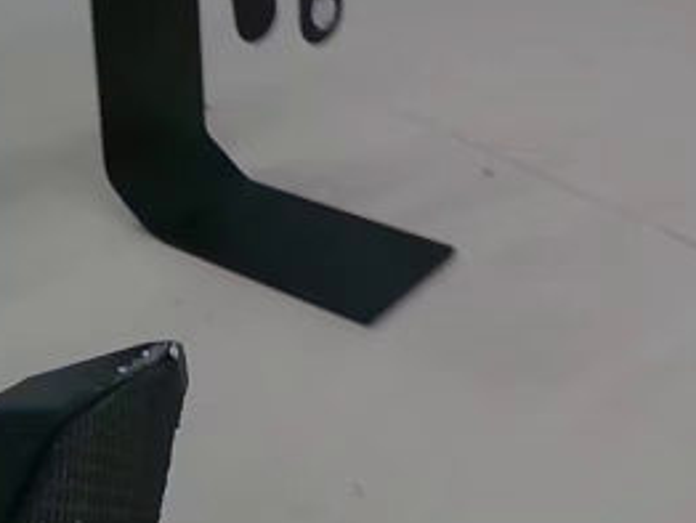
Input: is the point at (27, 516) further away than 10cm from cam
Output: no
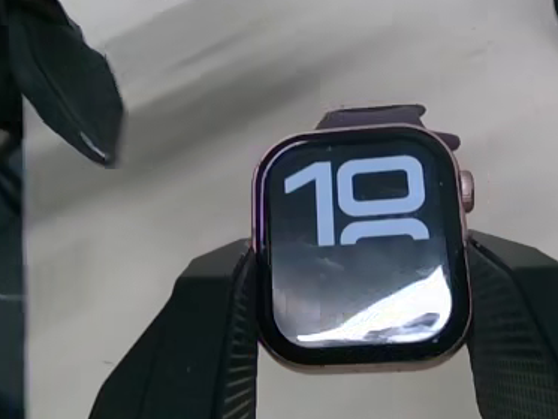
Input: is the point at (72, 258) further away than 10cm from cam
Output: yes
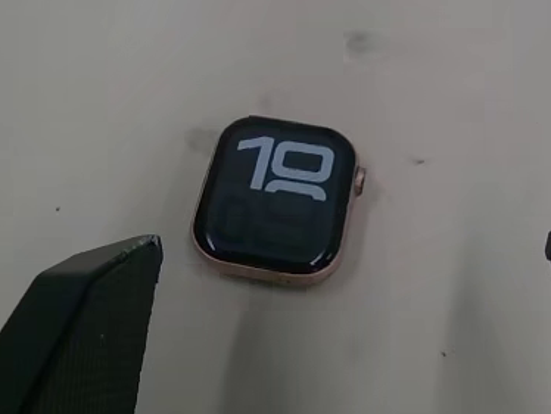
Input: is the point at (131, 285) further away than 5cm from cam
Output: yes
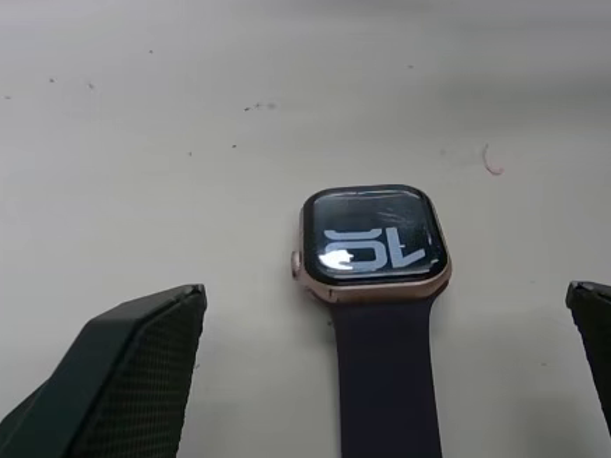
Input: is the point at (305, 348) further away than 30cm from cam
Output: no
